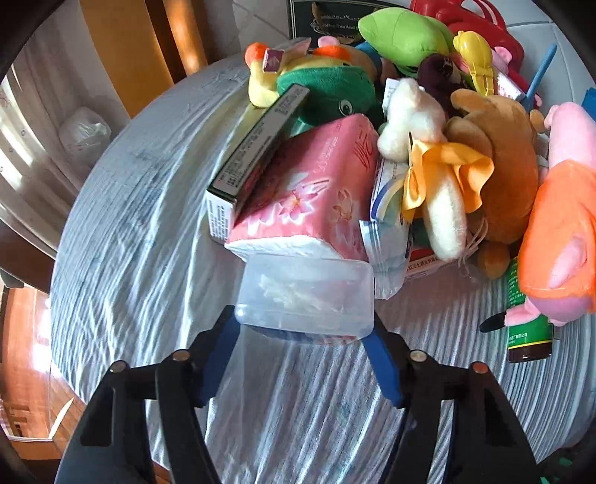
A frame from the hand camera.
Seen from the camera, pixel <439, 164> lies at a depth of 8.2 cm.
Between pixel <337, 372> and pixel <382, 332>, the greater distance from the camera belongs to pixel <337, 372>.
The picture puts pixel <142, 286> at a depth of 17.1 cm.
